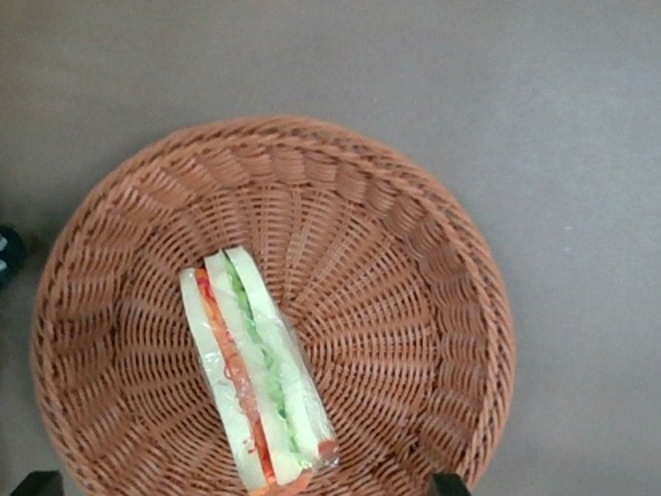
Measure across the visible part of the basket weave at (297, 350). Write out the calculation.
True size ≈ 28.8 cm
Endpoints: (32, 350), (512, 350)
Size in pixels = 512 − 32 = 480 px
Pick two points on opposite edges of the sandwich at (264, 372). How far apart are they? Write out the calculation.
True size ≈ 5.5 cm
Endpoints: (211, 394), (303, 357)
Size in pixels = √((303 − 211)² + (394 − 357)²) = 99 px
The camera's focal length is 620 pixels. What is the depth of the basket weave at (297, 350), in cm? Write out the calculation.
Distance = focal length × true size / size in pixels = 620 × 28.8 / 480 = 37.2 cm
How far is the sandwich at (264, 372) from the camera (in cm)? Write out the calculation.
Distance = focal length × true size / size in pixels = 620 × 5.5 / 99 = 34.4 cm
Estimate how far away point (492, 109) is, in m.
0.393
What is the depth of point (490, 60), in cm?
38.8
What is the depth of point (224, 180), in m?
0.388
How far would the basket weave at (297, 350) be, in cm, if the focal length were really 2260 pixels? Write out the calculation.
Distance = focal length × true size / size in pixels = 2260 × 28.8 / 480 = 135.6 cm
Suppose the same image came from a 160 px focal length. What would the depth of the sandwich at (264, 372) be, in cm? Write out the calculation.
Distance = focal length × true size / size in pixels = 160 × 5.5 / 99 = 8.9 cm
